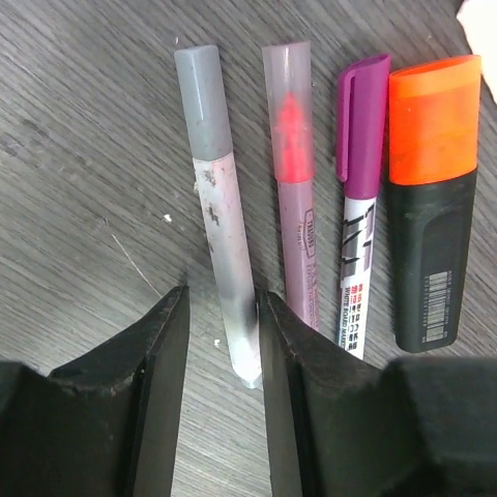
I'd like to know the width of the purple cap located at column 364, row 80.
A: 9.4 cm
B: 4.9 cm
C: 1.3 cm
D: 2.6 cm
C
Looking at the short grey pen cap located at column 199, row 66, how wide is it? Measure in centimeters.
1.2 cm.
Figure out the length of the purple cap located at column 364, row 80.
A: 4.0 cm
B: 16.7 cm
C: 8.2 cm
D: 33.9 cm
A
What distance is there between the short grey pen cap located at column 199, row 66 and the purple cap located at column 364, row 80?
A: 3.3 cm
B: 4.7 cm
B
